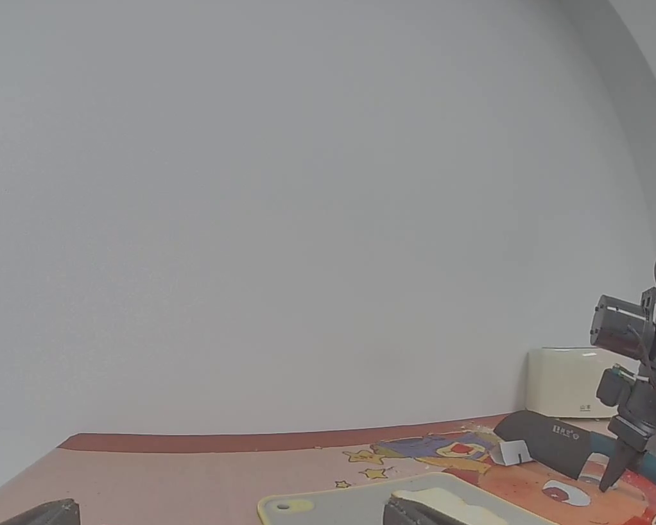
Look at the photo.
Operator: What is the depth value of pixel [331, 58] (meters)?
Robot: It's roughly 0.826 m from the lens.
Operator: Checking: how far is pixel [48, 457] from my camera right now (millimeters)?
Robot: About 308 mm from the camera.
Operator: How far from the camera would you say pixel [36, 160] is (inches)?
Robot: About 20.6 in from the camera.
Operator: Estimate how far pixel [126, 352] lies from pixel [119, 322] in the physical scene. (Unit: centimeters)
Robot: About 5.9 cm, straight-line.
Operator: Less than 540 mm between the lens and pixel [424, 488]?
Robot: Yes
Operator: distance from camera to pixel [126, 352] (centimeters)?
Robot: Close to 51.8 cm.
